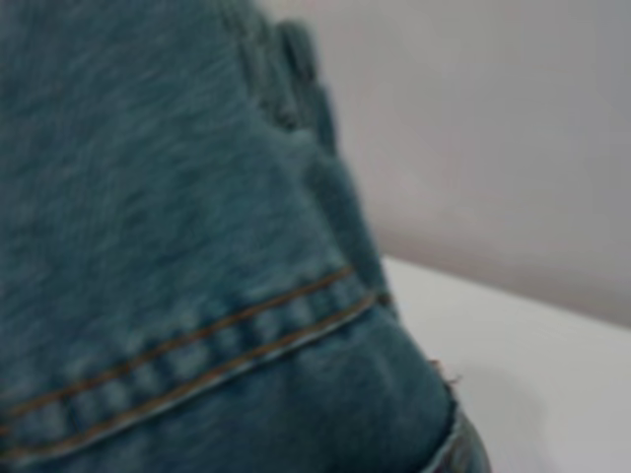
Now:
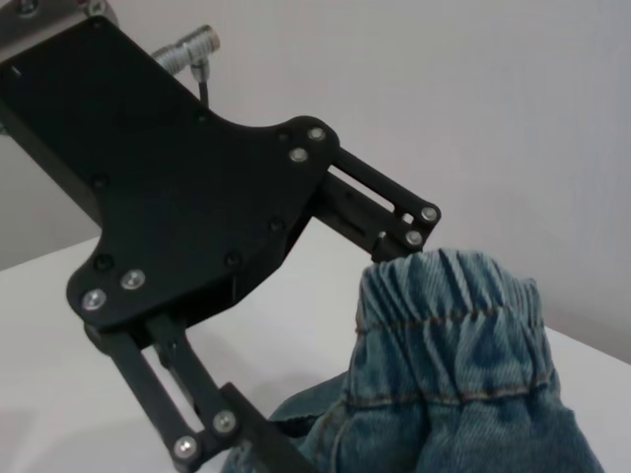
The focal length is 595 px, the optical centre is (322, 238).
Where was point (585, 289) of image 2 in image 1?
[525, 241]
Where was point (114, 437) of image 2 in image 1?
out of view
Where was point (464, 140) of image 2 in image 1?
[362, 78]
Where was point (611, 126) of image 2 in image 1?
[541, 28]
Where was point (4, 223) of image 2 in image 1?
out of view
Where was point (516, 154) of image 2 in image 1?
[426, 85]
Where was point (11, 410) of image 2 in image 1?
out of view
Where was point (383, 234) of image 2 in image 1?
moved
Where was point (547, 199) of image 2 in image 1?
[469, 137]
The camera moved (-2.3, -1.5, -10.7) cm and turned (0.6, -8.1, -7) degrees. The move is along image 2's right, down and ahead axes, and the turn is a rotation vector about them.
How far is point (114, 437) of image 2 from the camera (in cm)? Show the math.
In image 1: out of view, so can't triangulate
Depth ≈ 43.6 cm
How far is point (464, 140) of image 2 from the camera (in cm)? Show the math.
In image 1: (362, 78)
Lens distortion: small
Without the rotation = (362, 78) rotated by (-0.6, 8.1, 7) degrees = (467, 93)
Shift in y = 93 − 140 = -47 px
Pixels from centre = 93 − 238 = -145 px
Depth = (focal length × move down − pixels from centre × move ahead) / shift = (595 × (-1.5) − (-145) × (-10.7)) / (-47) = (-892.5 − 1551.5) / (-47) = -2444 / (-47) = 52.0 cm
